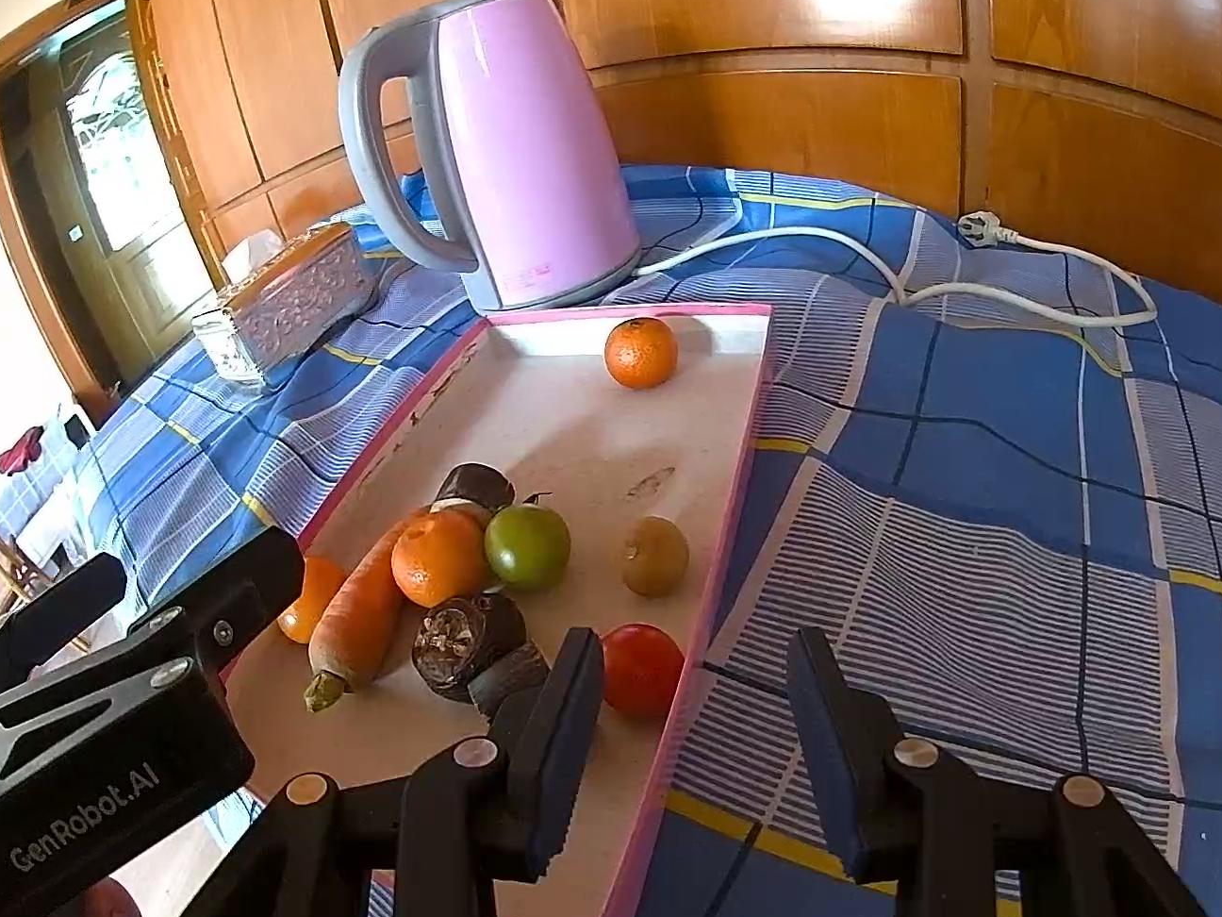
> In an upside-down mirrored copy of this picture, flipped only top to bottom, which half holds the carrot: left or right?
Left.
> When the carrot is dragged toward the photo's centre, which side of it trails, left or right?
Left.
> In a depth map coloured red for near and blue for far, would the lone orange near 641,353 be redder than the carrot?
No.
